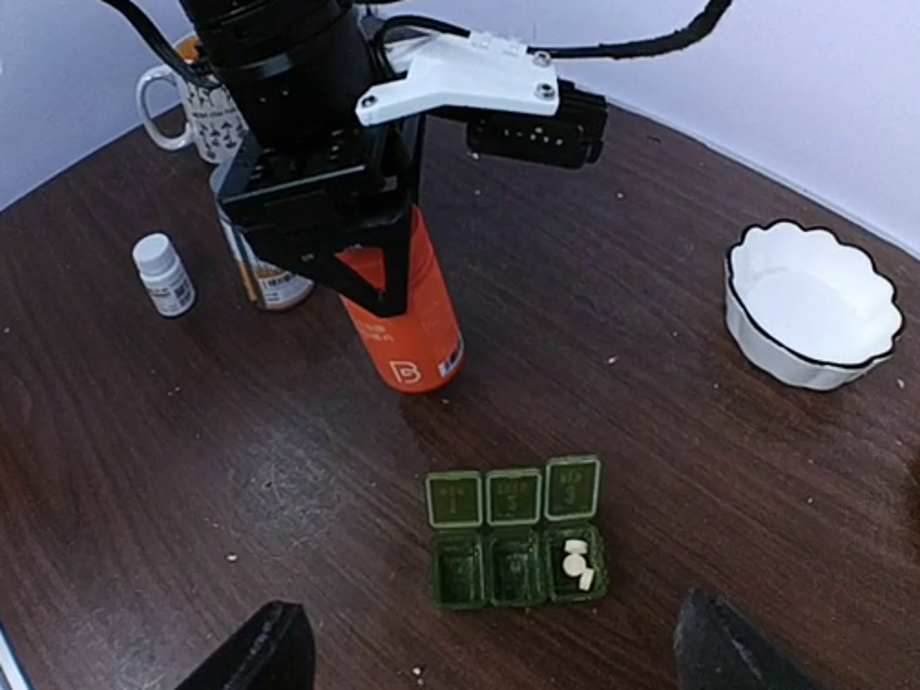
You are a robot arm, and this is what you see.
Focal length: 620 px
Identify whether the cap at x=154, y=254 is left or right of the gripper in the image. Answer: left
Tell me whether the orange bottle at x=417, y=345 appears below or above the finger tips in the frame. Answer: above
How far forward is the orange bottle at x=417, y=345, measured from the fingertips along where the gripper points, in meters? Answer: 0.229
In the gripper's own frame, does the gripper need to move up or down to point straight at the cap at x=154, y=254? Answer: down
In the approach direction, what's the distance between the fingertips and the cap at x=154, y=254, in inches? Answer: 12.2
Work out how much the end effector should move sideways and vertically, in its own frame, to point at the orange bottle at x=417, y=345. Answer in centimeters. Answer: left: 3.9, down: 6.5
